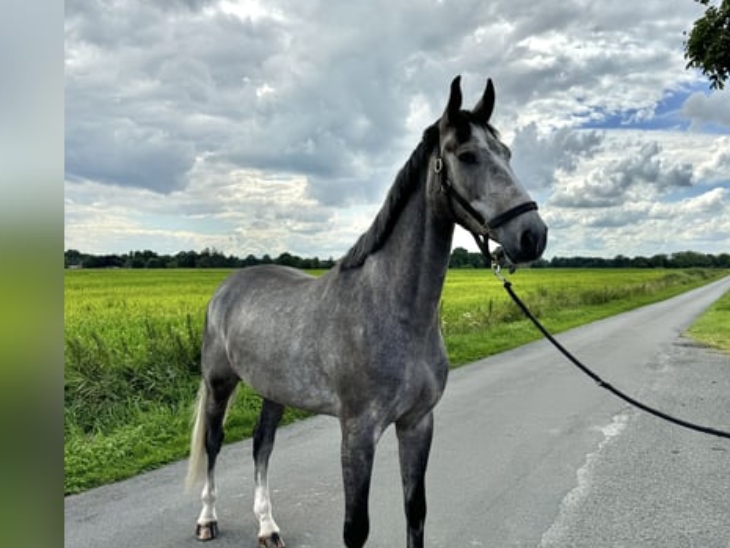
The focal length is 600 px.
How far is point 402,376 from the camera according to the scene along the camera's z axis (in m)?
2.83

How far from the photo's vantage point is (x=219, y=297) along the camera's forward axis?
4.39m

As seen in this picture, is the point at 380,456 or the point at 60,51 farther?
the point at 380,456

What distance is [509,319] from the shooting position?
17770 mm

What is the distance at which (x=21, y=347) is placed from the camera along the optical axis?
0.65 m

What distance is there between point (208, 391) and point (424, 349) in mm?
2045

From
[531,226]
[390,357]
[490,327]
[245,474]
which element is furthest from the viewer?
[490,327]

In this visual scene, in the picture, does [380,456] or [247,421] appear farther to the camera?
[247,421]

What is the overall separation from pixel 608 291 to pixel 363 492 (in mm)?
31762

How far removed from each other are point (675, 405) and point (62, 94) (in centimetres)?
747

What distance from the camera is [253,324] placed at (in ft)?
12.1

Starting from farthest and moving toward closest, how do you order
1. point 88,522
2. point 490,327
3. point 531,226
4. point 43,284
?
1. point 490,327
2. point 88,522
3. point 531,226
4. point 43,284

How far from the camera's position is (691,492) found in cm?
428

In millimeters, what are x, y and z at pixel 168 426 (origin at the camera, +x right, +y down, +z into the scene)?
(-2075, 1625, 6505)

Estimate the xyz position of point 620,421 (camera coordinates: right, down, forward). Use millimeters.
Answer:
(2780, 1605, 6335)

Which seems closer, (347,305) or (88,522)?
(347,305)

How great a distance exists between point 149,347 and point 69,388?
1223 millimetres

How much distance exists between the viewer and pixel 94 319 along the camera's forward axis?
1109 centimetres

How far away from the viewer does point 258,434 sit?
4196 millimetres

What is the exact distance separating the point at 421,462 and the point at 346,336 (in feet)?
2.64

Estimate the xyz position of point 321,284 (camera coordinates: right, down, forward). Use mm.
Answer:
(-240, 64, 3375)

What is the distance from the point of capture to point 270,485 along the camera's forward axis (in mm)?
4757

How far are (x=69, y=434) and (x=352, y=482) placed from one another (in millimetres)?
4612
